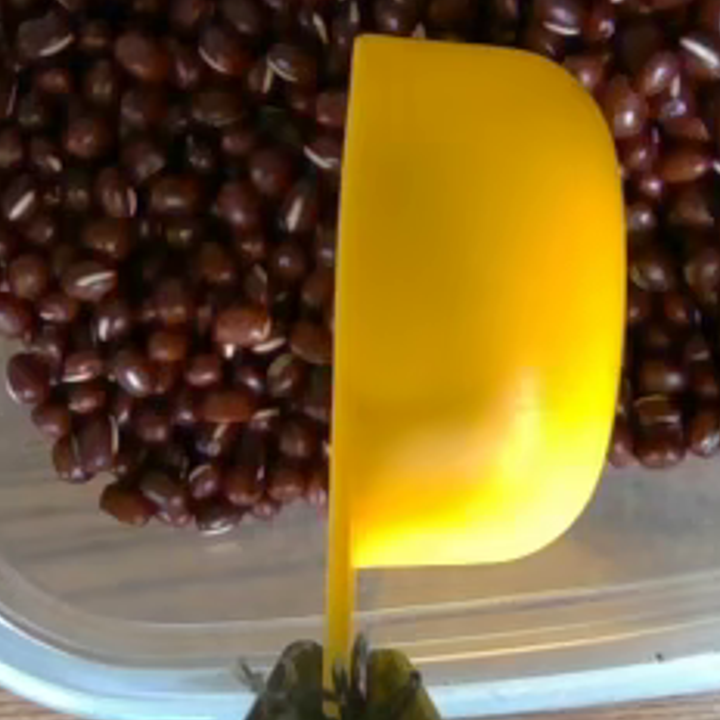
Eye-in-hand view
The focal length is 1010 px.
- Actual length of the scoop, please. [inches] Tell me briefly.
- Approximately 2.3 inches.
- Where along the depth axis is the scoop, counting from the camera, in inches? Tell me briefly.
- Close to 4.0 inches.
